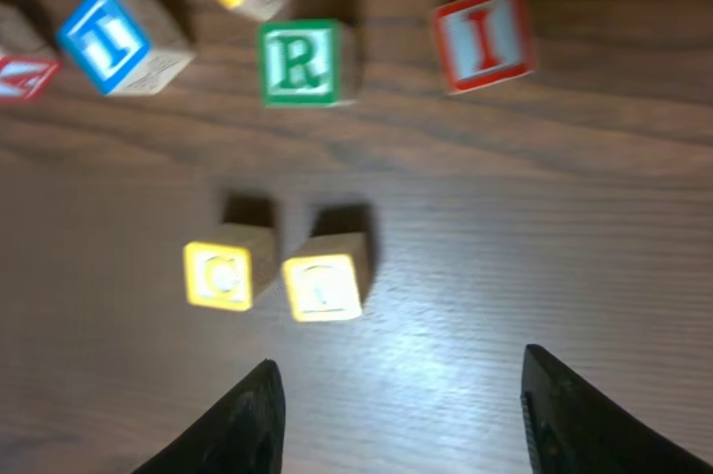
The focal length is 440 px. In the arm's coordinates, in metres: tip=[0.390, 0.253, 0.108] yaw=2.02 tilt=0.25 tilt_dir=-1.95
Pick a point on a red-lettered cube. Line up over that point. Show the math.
Red-lettered cube: pixel (11, 59)
Going straight down, the gripper lands at: (432, 246)
Offset right in the picture ≈ -0.179 m
Offset up in the picture ≈ 0.082 m
Picture right, in the arm's axes = (cos(yaw), sin(yaw)) = (cos(2.02), sin(2.02)) = (-0.434, 0.901)
Picture up, in the arm's axes = (-sin(yaw), cos(yaw)) = (-0.901, -0.434)
Move = offset right × picture right + offset up × picture up = -0.179 × (-0.434, 0.901) + 0.082 × (-0.901, -0.434) = (0.004, -0.197) m
New position = tip + move = (0.390, 0.253) + (0.004, -0.197) = (0.394, 0.056) m
Length of the move = √(0.004² + (-0.197)²) = 0.197 m
Lined up before moving (within 0.02 m)? 0.197 ≥ 0.02, so no
